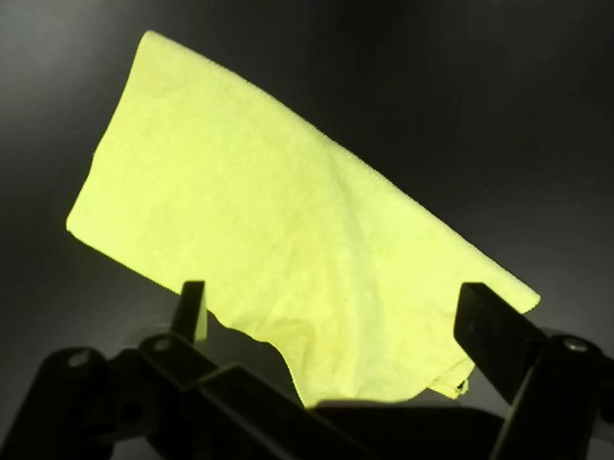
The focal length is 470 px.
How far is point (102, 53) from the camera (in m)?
0.380
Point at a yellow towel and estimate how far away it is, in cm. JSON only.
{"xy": [229, 200], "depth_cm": 38.5}
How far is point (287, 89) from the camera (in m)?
0.372
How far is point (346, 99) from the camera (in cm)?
36.6
